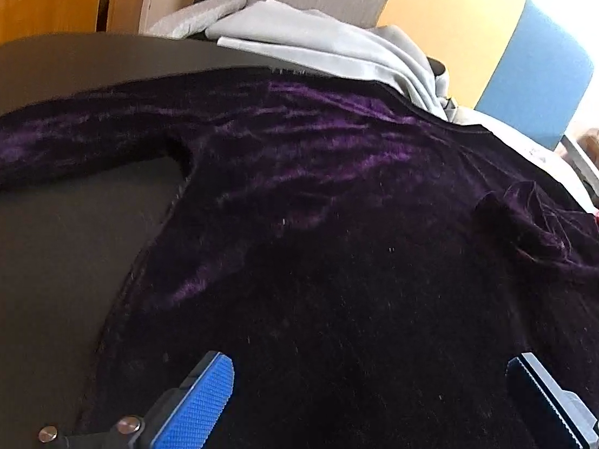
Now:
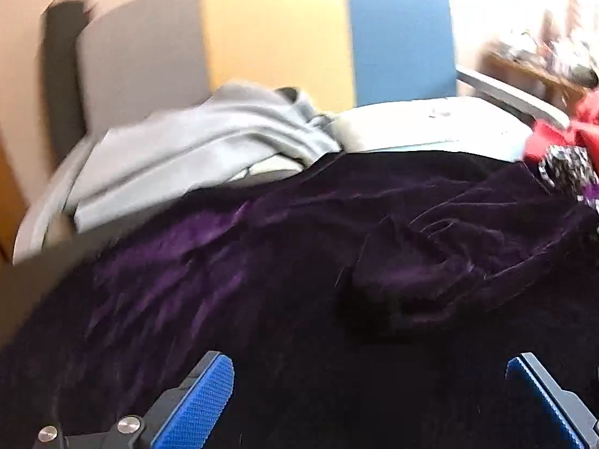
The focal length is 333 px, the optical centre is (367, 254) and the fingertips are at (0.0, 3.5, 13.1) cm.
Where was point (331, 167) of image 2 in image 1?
[477, 135]
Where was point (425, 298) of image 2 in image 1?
[539, 240]
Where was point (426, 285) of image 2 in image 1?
[540, 233]
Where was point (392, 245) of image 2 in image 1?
[520, 201]
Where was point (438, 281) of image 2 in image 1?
[546, 237]
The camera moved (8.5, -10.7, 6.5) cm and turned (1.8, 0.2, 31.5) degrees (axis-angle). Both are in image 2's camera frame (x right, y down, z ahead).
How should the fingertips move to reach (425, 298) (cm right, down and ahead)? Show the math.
Match in image 1: (539, 240)
Lens distortion: too large to triangulate
Estimated depth ~ 20.6 cm
Right of the camera = (x - centre x) * depth / focal length = (425 - 367) * 20.6 / 333 = 3.6 cm
Down from the camera = (y - centre y) * depth / focal length = (298 - 254) * 20.6 / 333 = 2.7 cm
Offset = (right, down, depth) - fingertips = (3.6, 2.7, 20.6) - (0.0, 3.5, 13.1) = (3.6, -0.8, 7.5) cm
Between the fingers? no
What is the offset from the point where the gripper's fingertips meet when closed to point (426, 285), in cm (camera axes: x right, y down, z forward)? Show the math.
Match in image 1: (540, 233)
Lens distortion: too large to triangulate
Estimated depth ~ 21.0 cm
Right of the camera = (x - centre x) * depth / focal length = (426 - 367) * 21.0 / 333 = 3.7 cm
Down from the camera = (y - centre y) * depth / focal length = (285 - 254) * 21.0 / 333 = 2.0 cm
Offset = (right, down, depth) - fingertips = (3.7, 2.0, 21.0) - (0.0, 3.5, 13.1) = (3.7, -1.5, 7.9) cm
Between the fingers? no
